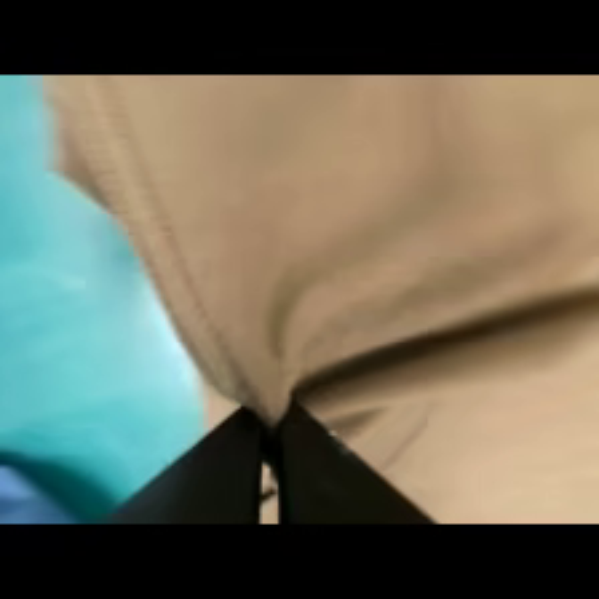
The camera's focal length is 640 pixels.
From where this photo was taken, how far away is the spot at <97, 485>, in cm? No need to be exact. 28 cm.
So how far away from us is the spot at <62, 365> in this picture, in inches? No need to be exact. 10 in.
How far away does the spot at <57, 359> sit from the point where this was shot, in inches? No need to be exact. 10 in.
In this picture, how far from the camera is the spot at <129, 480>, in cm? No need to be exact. 28 cm.
